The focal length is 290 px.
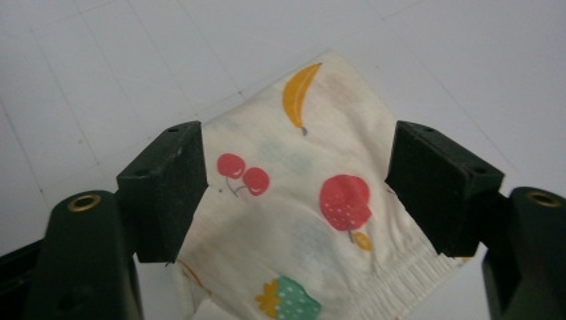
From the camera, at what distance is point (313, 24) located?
7.93 inches

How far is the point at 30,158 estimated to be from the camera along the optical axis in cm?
15.6

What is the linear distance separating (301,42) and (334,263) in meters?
0.142

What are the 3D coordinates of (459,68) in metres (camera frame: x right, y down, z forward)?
(0.123, -0.064, 0.201)

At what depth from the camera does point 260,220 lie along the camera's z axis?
0.476 ft

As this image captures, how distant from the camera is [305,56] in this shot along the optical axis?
193mm

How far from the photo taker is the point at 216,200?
0.148m

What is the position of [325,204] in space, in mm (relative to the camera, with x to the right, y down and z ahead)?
(22, 23, 151)

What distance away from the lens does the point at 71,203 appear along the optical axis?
0.225 ft

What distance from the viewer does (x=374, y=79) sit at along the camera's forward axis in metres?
0.192

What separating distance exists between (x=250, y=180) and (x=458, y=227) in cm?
10.1

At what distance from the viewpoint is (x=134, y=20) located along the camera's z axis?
18.9 cm

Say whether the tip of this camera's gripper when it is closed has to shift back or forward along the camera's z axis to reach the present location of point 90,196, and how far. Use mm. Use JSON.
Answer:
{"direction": "back", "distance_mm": 37}

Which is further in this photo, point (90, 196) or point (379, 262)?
point (379, 262)

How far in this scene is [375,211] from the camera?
0.150 meters

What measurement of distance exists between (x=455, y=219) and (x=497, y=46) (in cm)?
20.2

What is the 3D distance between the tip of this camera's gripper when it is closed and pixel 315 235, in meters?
0.057

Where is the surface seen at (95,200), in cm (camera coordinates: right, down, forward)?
(-4.6, 1.0, 7.0)

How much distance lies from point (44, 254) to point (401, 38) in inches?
8.82

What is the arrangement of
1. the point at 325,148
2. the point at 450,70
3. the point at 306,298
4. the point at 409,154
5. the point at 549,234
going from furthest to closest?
the point at 450,70, the point at 325,148, the point at 306,298, the point at 409,154, the point at 549,234

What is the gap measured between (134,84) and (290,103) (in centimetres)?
9.6

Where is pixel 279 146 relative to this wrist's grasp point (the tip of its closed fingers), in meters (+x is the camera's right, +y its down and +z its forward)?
(-0.007, -0.003, 0.057)

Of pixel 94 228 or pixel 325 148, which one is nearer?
pixel 94 228

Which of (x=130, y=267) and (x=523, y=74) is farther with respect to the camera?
(x=523, y=74)

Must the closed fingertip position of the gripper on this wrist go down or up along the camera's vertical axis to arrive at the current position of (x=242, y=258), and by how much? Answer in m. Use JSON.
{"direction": "down", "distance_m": 0.050}

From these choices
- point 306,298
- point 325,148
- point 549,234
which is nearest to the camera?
point 549,234

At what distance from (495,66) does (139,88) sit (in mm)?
241
